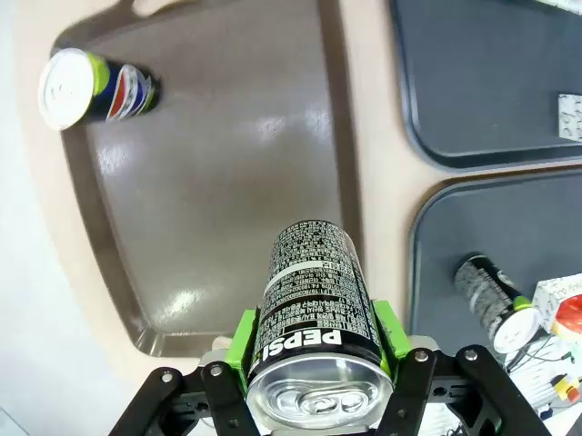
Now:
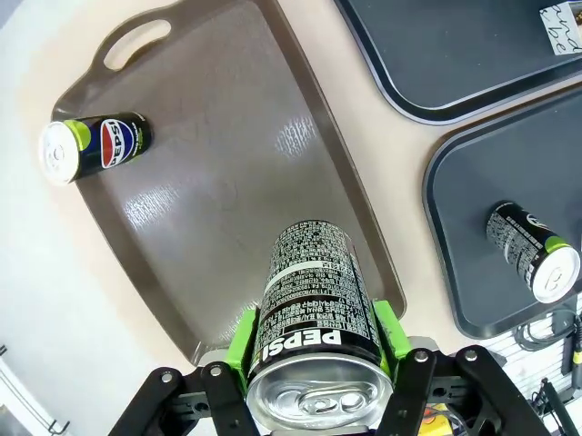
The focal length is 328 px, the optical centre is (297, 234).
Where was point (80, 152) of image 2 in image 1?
[93, 96]
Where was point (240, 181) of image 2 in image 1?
[239, 169]
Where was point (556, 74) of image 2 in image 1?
[554, 154]
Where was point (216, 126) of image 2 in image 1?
[232, 107]
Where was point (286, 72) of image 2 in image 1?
[321, 76]
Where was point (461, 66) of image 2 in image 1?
[480, 123]
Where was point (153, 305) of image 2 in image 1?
[108, 274]
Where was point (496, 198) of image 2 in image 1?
[471, 248]
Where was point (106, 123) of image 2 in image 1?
[125, 70]
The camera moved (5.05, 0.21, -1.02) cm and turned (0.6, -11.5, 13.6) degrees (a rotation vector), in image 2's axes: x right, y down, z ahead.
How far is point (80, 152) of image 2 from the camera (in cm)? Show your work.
Same point in image 1: (93, 96)
Lens distortion: too large to triangulate
Depth ≈ 20.5 cm
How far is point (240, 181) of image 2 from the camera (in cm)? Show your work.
Same point in image 1: (239, 169)
Lens distortion: small
With the camera's turn undone = (239, 169) rotated by (-0.6, 11.5, -13.6) degrees = (292, 181)
Parallax in x = 292 − 240 = 52 px
Pixels from centre = 292 − 297 = -5 px
Depth = (focal length × move right − pixels from centre × move ahead) / parallax = (328 × 5.05 − (-5) × (-1.02)) / 52 = (1656.4 − 5.1) / 52 = 1651.3 / 52 = 31.8 cm
